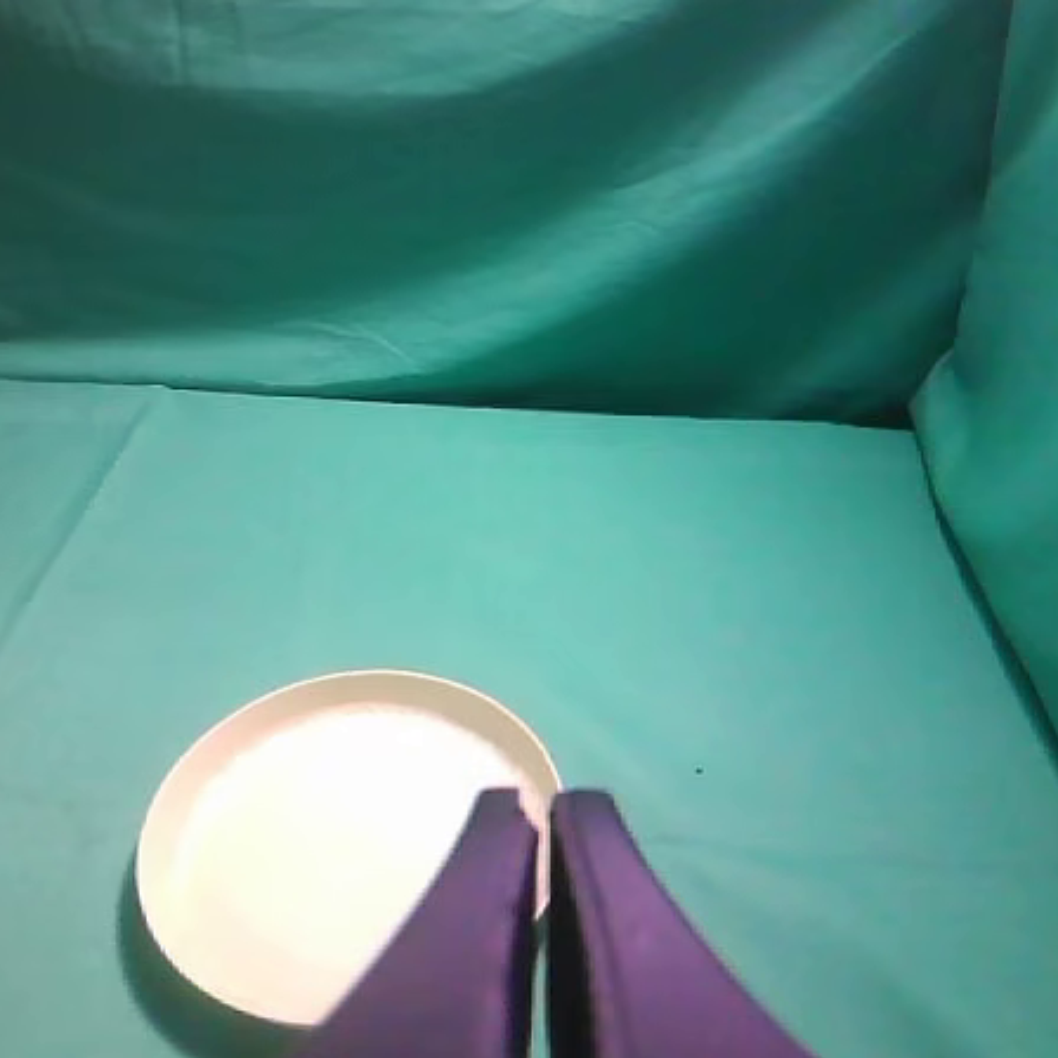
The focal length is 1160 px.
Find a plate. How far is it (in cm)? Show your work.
Location: (305, 825)
Opposite edges: (149, 928), (537, 738)
Apparent span = √((537 - 149)² + (928 - 738)²) = 432 px
Actual span ≈ 18.6 cm
Depth = focal length × actual span / apparent span = 1160 × 18.6 / 432 = 49.9 cm
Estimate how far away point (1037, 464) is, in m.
0.580
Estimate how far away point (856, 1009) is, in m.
0.463
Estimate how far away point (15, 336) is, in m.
0.845
